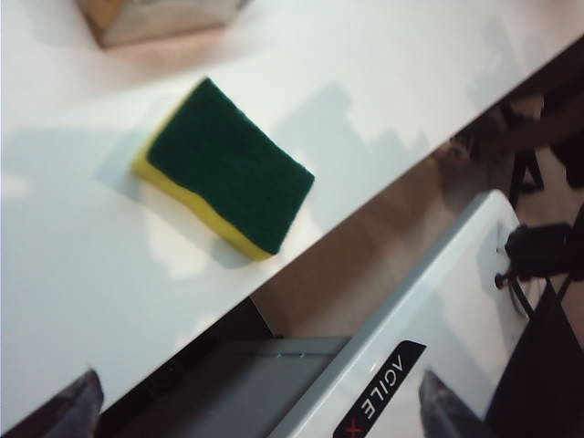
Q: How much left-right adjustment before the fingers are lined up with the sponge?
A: Left 1.4 in.
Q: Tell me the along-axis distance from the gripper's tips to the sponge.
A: Around 6.9 in.
